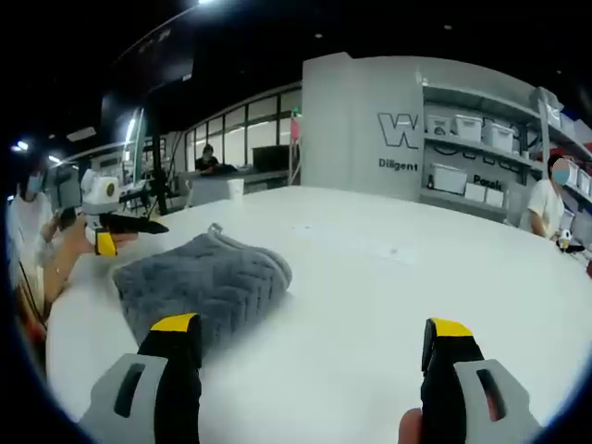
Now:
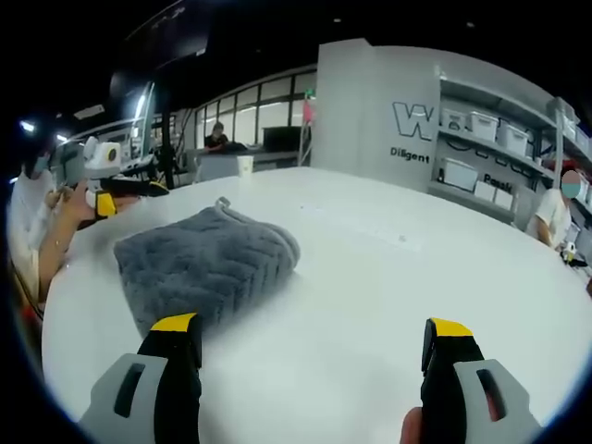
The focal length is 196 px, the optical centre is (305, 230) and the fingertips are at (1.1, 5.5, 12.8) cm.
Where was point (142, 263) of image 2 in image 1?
[142, 289]
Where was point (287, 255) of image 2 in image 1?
[279, 278]
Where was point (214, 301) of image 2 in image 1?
[212, 324]
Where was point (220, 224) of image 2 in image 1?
[214, 250]
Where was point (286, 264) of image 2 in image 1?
[278, 286]
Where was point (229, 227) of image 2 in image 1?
[223, 253]
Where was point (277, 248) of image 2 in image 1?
[270, 271]
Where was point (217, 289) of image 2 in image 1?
[214, 313]
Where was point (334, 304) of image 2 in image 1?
[328, 321]
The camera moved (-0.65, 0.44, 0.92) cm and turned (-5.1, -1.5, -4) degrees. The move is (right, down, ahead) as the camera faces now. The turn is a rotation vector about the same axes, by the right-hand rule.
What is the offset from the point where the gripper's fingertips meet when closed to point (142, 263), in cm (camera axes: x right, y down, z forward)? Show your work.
Match in image 1: (142, 289)
Lens distortion: too large to triangulate
Depth ≈ 14.8 cm
Right of the camera ≈ -16.9 cm
Down from the camera ≈ 3.4 cm
Offset = (right, down, depth) − fingertips = (-16.9, 3.4, 14.8) − (1.1, 5.5, 12.8) = (-18.0, -2.1, 2.0) cm
Would the fingertips close on that exact spot? no
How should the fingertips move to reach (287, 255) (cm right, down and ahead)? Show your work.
Match in image 1: (279, 278)
Lens distortion: small
Corrected for the turn = (279, 278) rotated by (5.1, 1.5, 4) degrees = (282, 258)
Parallax in x = 282 − 287 = -5 px, too small to triangulate
Depth ≈ 19.6 cm
Right of the camera = (x − centre x) × depth ÷ focal length = (287 − 305) × 19.6 ÷ 196 = -1.8 cm
Down from the camera = (y − centre y) × depth ÷ focal length = (255 − 230) × 19.6 ÷ 196 = 2.5 cm
Offset = (right, down, depth) − fingertips = (-1.8, 2.5, 19.6) − (1.1, 5.5, 12.8) = (-2.9, -3.0, 6.8) cm
Would the fingertips close on that exact spot? no
